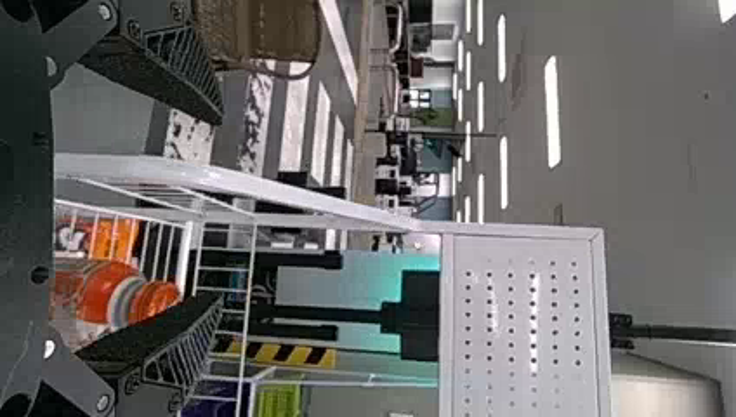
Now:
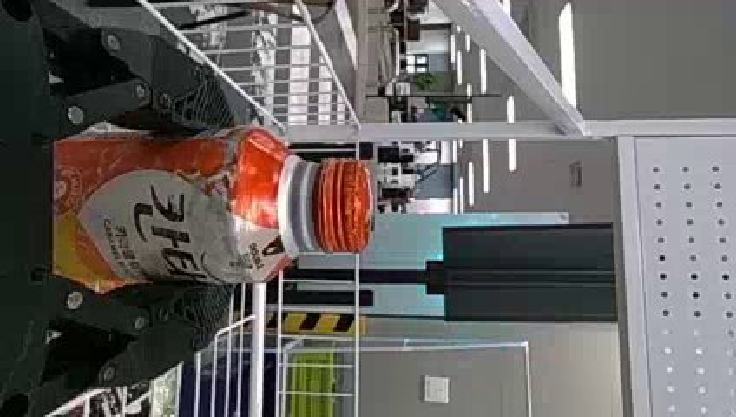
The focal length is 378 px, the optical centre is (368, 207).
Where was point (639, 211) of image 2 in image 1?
[454, 291]
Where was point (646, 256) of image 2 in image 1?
[456, 326]
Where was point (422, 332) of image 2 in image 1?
[388, 368]
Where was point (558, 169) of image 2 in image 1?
[543, 210]
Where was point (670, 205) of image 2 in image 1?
[476, 288]
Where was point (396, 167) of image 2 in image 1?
[393, 199]
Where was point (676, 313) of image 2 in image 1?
[474, 371]
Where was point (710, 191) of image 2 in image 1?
[505, 279]
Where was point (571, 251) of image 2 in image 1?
hidden
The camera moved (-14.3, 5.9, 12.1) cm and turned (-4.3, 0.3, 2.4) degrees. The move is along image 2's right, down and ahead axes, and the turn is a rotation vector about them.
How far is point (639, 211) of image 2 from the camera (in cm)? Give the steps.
In image 1: (454, 291)
Lens distortion: small
Without the rotation = (454, 291) rotated by (4.3, -0.3, -2.4) degrees = (454, 258)
Shift in x = 454 − 639 = -185 px
Pixels from centre = 454 − 368 = 86 px
Depth = (focal length × move right − pixels from centre × move ahead) ÷ shift = (378 × (-14.3) − 86 × 12.1) ÷ (-185) = (-5405.4 − 1040.6) ÷ (-185) = -6446 ÷ (-185) = 34.8 cm
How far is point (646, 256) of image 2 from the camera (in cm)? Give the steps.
In image 1: (456, 326)
Lens distortion: small
Without the rotation = (456, 326) rotated by (4.3, -0.3, -2.4) degrees = (456, 292)
Shift in x = 456 − 646 = -190 px
Pixels from centre = 456 − 368 = 88 px
Depth = (focal length × move right − pixels from centre × move ahead) ÷ shift = (378 × (-14.3) − 88 × 12.1) ÷ (-190) = (-5405.4 − 1064.8) ÷ (-190) = -6470.2 ÷ (-190) = 34.1 cm
